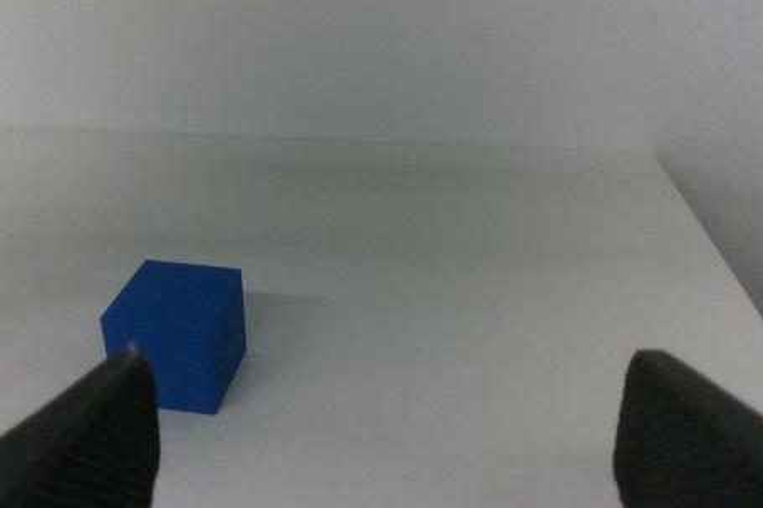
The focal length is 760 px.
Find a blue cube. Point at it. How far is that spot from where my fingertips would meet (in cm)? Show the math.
Where the fingertips would meet: pixel (384, 414), depth ≈ 11.9 cm
Blue cube: pixel (175, 312), depth ≈ 34.6 cm
Forward = object depth - fingertip depth = 34.6 - 11.9 = 22.7 cm
Right of the fingertips ≈ -8.1 cm
Down from the fingertips ≈ 1.5 cm
Distance = sqrt(forward^2 + right^2 + down^2) = sqrt(22.7^2 + (-8.1)^2 + 1.5^2) = 24.1 cm
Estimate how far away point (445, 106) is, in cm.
62.4
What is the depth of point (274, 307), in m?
0.43
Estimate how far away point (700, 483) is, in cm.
9.4
